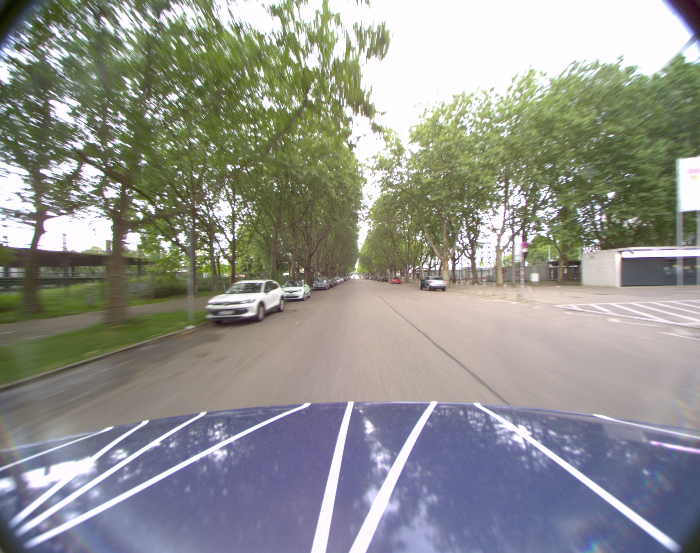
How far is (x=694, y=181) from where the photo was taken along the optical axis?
18.4m

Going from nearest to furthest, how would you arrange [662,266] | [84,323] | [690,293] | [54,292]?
[84,323]
[690,293]
[54,292]
[662,266]

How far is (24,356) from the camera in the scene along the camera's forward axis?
18.0 feet

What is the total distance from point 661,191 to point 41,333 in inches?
1622

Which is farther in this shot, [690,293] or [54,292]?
[54,292]

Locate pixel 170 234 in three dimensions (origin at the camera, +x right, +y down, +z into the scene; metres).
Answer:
(-17.00, -4.23, 23.12)

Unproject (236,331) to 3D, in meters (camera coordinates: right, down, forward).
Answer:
(-3.94, 1.80, 8.44)

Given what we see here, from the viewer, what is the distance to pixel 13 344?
6037 millimetres

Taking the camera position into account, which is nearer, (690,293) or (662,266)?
(690,293)

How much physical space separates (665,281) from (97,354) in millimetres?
39378

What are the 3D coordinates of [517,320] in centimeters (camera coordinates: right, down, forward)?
(618, 155, 917)

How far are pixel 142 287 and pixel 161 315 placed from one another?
31.9ft

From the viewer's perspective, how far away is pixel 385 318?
974 centimetres

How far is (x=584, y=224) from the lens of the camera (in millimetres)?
27413

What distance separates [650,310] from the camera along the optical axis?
11.1 meters

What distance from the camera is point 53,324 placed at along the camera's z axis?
9.59 meters

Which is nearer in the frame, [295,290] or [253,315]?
[253,315]

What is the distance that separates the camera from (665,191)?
22.7 m

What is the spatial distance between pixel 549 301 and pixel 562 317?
22.0ft

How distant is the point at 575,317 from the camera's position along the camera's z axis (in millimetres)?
10095

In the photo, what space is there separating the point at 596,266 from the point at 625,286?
2.70m

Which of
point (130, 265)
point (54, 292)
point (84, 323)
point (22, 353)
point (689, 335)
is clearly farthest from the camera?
point (130, 265)

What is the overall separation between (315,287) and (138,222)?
23707 millimetres
